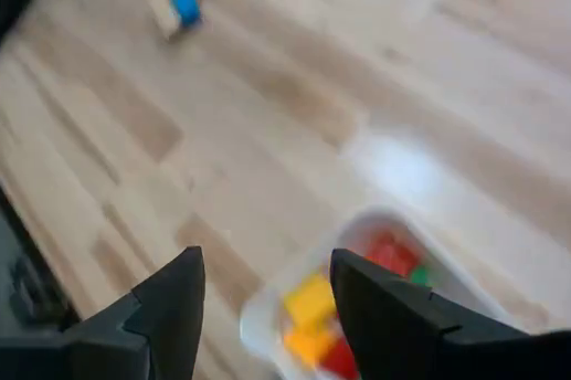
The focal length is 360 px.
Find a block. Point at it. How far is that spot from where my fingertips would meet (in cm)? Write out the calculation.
Where the fingertips would meet: pixel (273, 262), depth ≈ 10.9 cm
Block: pixel (310, 305), depth ≈ 27.5 cm
Ahead = object depth - fingertip depth = 27.5 - 10.9 = 16.6 cm
Right of the fingertips ≈ 4.5 cm
Down from the fingertips ≈ 6.1 cm
Straight-line distance = √(ahead² + right² + down²) = √(16.6² + 4.5² + 6.1²) = 18.2 cm
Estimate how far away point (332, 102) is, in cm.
35.1
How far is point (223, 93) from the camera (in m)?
0.402
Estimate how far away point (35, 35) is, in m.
0.562
